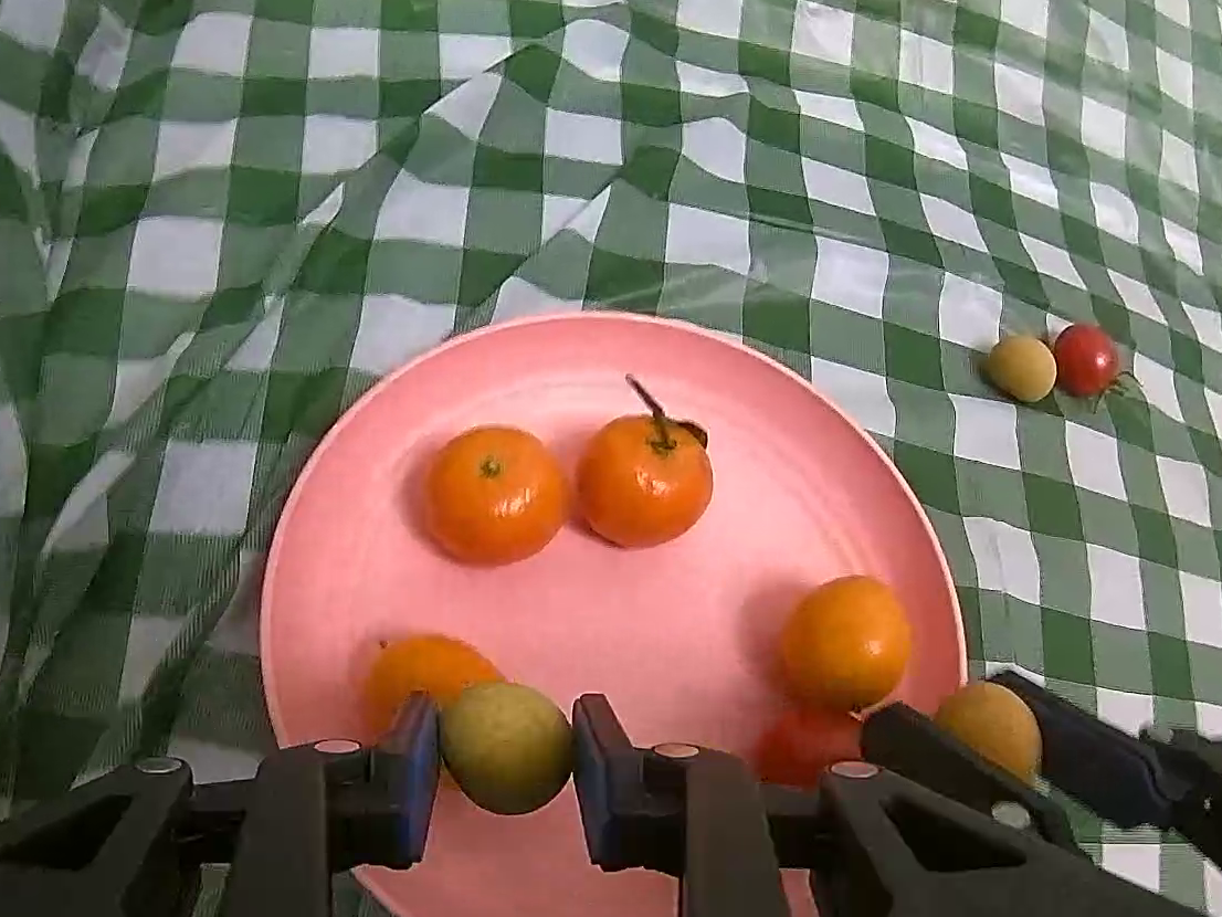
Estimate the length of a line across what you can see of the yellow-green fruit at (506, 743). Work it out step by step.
True size ≈ 2.2 cm
Edge pixels: (502, 683), (511, 814)
Size in pixels = √((511 - 502)² + (814 - 683)²) = 131 px
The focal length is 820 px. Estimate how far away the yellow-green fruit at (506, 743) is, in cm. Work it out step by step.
Depth = focal length · true size / size in pixels = 820 · 2.2 / 131 = 13.8 cm
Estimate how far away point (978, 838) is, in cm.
7.4
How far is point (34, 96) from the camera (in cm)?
23.9
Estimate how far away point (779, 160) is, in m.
0.327
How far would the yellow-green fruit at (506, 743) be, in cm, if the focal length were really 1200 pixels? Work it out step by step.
Depth = focal length · true size / size in pixels = 1200 · 2.2 / 131 = 20.2 cm
